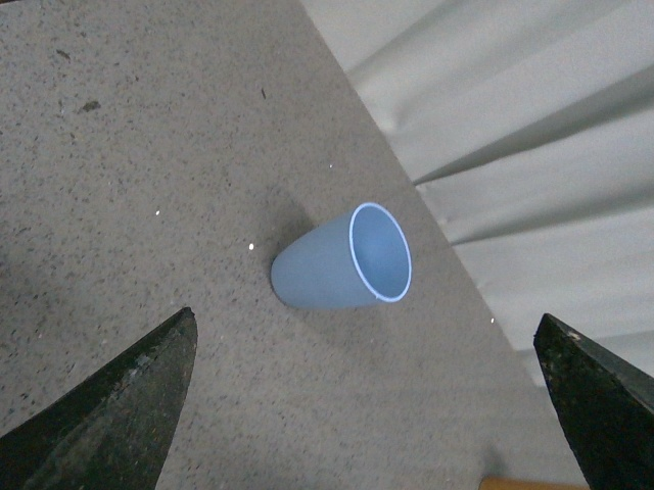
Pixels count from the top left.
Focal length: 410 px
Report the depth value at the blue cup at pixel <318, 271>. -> 311 millimetres
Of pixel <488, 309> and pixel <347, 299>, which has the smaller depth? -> pixel <347, 299>
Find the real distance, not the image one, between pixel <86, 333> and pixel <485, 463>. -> 545 millimetres
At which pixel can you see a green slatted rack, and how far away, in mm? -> not found
